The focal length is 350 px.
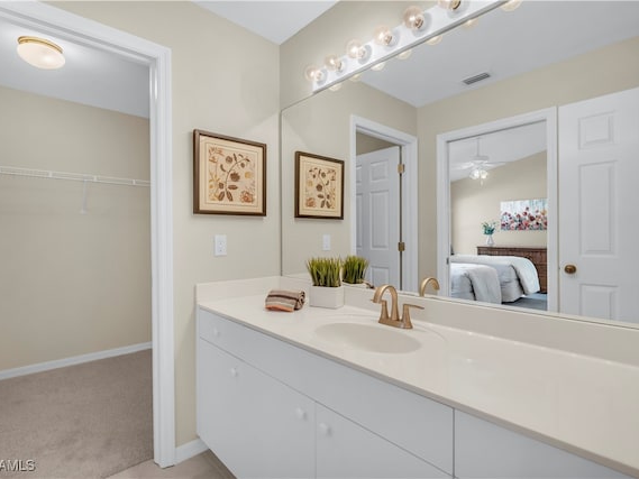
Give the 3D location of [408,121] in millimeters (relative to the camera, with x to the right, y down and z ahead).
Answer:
(385, -513, 1511)

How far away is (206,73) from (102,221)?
2.08 metres

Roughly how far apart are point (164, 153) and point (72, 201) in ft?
6.41

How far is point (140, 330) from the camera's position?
11.3 ft

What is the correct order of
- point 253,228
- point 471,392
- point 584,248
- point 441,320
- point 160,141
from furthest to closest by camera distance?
point 253,228 → point 160,141 → point 441,320 → point 584,248 → point 471,392

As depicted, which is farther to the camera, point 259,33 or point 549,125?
point 259,33

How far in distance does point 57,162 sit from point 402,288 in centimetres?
310

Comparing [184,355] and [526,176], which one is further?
[184,355]

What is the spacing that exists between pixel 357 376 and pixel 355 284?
0.84 metres

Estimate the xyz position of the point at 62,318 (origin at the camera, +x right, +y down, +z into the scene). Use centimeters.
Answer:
(-225, 69, 301)

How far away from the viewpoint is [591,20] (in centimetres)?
103

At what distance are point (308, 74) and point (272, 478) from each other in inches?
75.7

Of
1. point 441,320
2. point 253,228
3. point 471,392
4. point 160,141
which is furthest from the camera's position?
point 253,228

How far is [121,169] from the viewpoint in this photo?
130 inches

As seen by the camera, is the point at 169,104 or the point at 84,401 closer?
the point at 169,104

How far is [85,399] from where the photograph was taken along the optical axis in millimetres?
2387

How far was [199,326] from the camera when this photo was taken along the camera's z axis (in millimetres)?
1791

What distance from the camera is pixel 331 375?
3.31ft

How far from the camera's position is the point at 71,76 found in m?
2.59

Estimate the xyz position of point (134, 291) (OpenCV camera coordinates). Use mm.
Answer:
(-1831, 511, 3406)

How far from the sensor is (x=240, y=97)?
1.99 m

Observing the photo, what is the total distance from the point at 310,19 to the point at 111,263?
2.74m

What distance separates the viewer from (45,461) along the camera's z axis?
5.68ft
